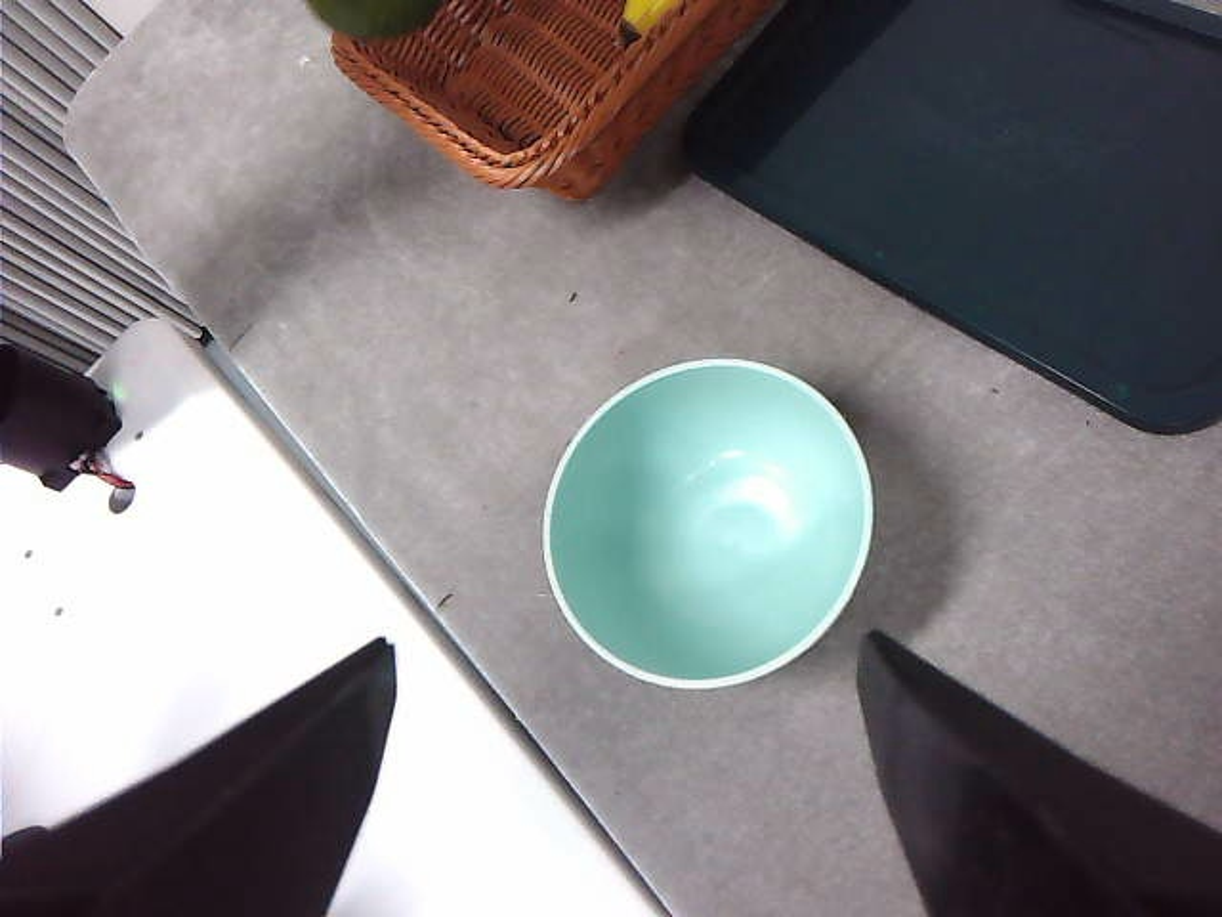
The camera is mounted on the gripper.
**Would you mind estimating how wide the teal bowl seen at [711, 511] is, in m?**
About 0.117 m.

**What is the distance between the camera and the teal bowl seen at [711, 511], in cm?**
About 36.0 cm.

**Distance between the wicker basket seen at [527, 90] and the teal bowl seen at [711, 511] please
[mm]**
About 270 mm.

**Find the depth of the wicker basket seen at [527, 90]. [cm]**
About 47.8 cm.

